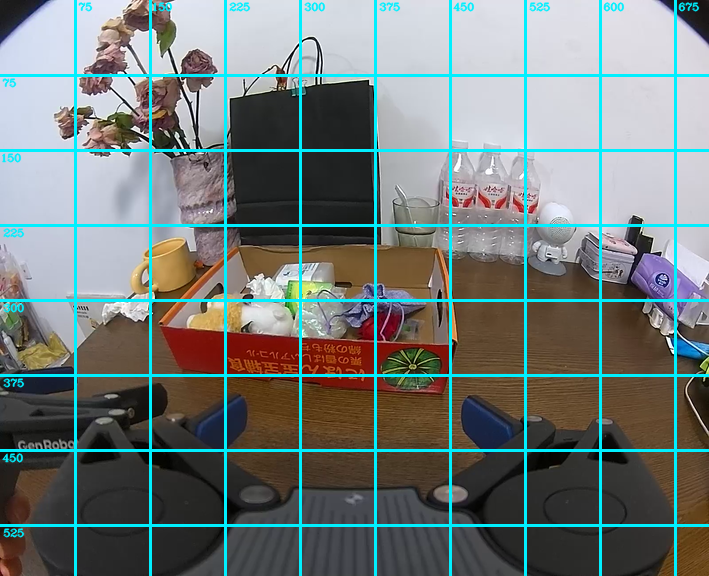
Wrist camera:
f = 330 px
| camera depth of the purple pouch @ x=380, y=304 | 14.2 inches |
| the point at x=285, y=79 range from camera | 17.5 inches |
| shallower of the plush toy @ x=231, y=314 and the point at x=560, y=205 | the plush toy @ x=231, y=314 |
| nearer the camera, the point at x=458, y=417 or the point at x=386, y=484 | the point at x=386, y=484 |
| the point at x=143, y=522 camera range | 1.6 inches |
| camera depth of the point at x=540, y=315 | 17.5 inches |
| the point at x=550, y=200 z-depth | 21.5 inches |
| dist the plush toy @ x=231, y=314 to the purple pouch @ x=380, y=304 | 7.2 inches |
